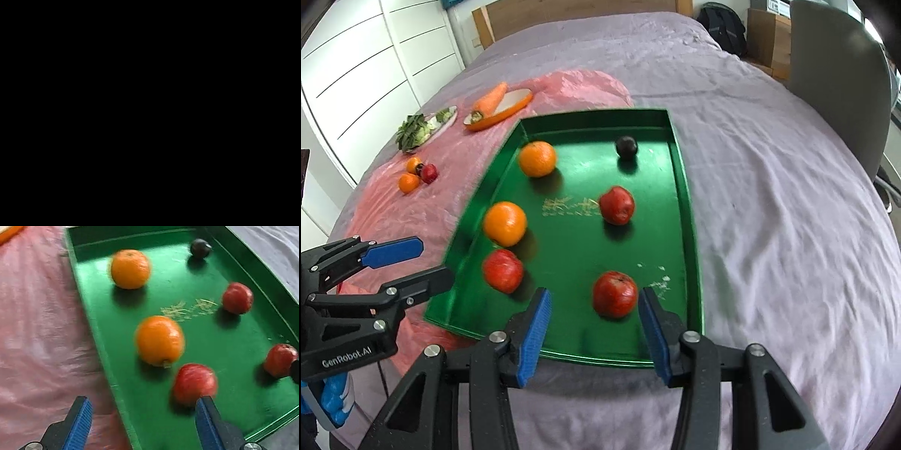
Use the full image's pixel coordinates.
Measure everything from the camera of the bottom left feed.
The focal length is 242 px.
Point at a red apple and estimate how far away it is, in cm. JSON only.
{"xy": [194, 383], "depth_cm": 17.4}
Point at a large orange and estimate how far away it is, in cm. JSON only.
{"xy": [159, 340], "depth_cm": 18.9}
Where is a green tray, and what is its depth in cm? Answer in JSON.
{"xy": [258, 420], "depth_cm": 18.6}
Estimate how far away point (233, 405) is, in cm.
19.4
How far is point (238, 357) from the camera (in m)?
0.221
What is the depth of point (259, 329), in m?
0.242
